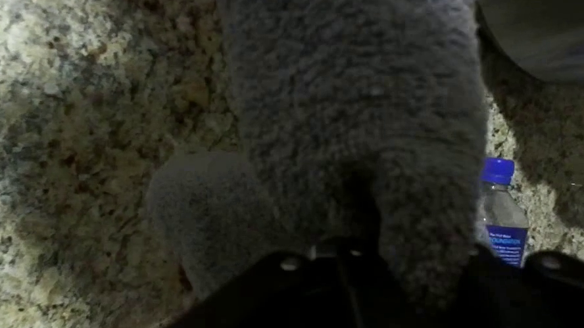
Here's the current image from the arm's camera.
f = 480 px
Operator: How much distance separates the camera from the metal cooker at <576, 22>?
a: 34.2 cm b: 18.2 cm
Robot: a: 34.2 cm
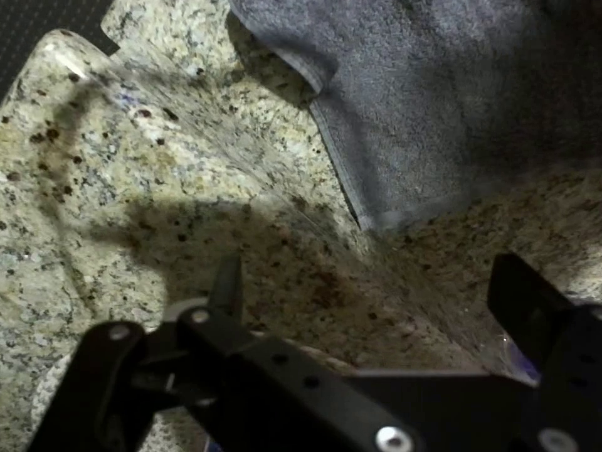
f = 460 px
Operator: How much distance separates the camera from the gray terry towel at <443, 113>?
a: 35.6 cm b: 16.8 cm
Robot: a: 35.6 cm
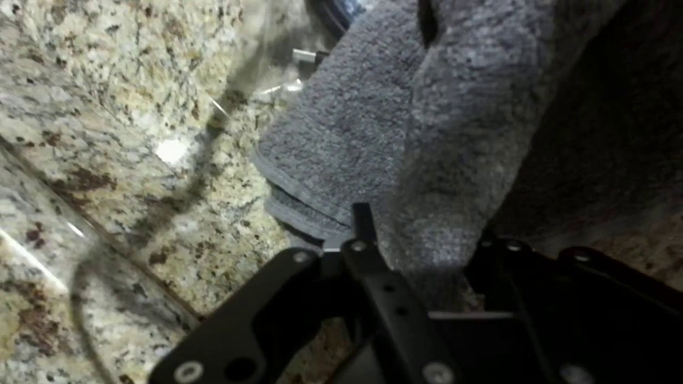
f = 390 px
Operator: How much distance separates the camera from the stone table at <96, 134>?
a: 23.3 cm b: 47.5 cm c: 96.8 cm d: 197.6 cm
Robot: a: 23.3 cm
